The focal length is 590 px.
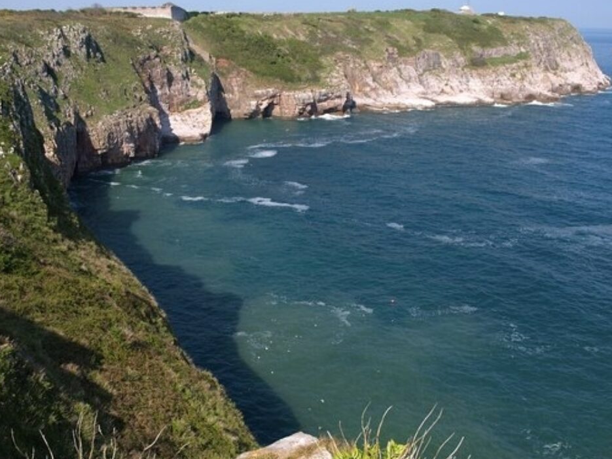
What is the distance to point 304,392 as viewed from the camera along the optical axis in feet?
111

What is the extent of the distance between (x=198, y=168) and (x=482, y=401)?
53685 millimetres

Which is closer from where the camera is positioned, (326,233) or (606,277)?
(606,277)

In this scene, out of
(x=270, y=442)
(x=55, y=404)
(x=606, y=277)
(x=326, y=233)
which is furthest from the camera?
(x=326, y=233)

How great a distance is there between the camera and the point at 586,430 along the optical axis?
104ft

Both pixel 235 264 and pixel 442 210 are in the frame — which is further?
pixel 442 210

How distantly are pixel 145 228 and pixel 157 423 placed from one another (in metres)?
39.0

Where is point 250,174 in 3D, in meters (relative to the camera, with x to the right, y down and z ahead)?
(-7.19, -7.08, 76.07)

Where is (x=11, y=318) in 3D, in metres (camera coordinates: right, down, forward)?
(-11.18, 3.38, 21.95)

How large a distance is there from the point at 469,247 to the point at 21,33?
61996 millimetres

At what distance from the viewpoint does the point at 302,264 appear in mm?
49928

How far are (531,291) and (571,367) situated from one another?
33.1 ft

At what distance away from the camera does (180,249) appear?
5292 cm

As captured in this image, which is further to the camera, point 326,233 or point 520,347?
point 326,233

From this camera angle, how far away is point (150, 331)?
90.1 feet

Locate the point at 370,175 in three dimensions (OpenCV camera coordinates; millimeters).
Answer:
(8263, -6854, 76052)

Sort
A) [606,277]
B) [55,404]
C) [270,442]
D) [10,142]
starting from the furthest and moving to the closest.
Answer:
1. [606,277]
2. [10,142]
3. [270,442]
4. [55,404]

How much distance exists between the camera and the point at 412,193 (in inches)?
2726

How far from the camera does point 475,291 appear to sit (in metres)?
46.0

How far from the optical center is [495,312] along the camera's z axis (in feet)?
142

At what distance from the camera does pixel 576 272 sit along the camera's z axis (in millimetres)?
49308

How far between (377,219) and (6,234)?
3926 centimetres

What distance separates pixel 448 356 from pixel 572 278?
16.6 m
